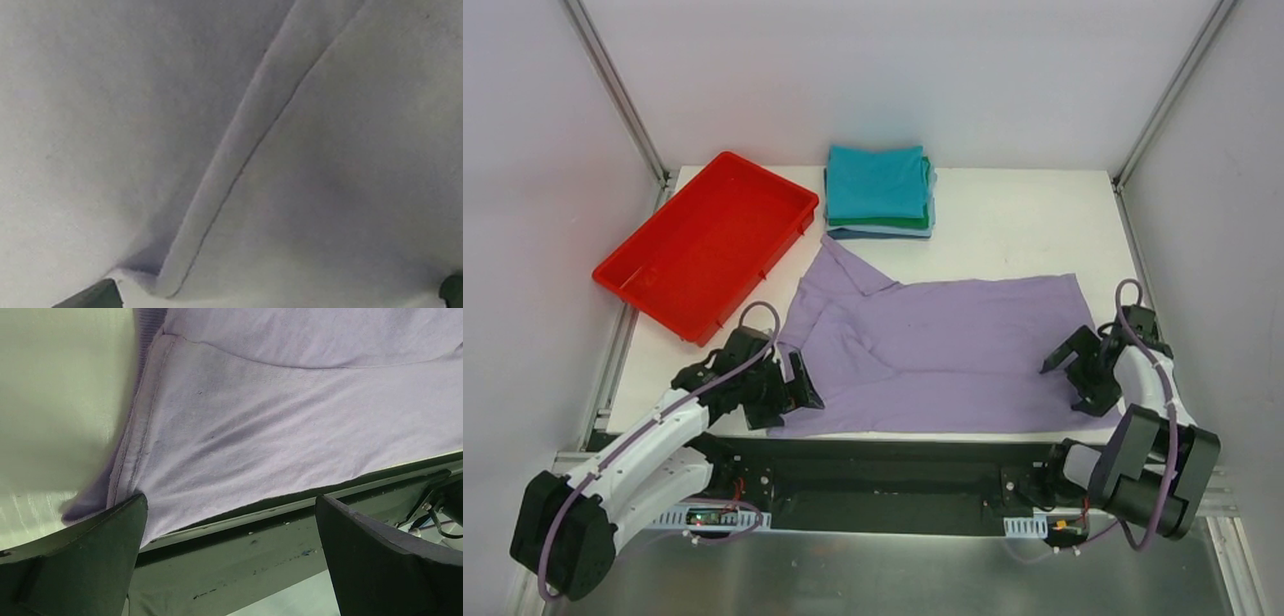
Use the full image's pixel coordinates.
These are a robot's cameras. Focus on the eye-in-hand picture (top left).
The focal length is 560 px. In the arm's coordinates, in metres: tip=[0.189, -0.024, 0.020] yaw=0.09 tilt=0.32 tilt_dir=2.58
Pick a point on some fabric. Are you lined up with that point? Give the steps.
Fabric: pixel (306, 86)
Where the gripper would land: (298, 262)
Gap right in the image ≈ 0.002 m
Gap up in the image ≈ 0.054 m
Image right, in the arm's axes = (cos(yaw), sin(yaw)) = (cos(0.09), sin(0.09)) = (0.996, 0.090)
Image up, in the arm's axes = (-sin(yaw), cos(yaw)) = (-0.090, 0.996)
Move = gap right × image right + gap up × image up = 0.002 × (0.996, 0.090) + 0.054 × (-0.090, 0.996) = (-0.003, 0.054) m
Target = tip + move = (0.189, -0.024) + (-0.003, 0.054) = (0.186, 0.030) m
Distance to move = √((-0.003)² + 0.054²) = 0.054 m
Lined up (within 0.02 m)? 0.054 ≥ 0.02, so no
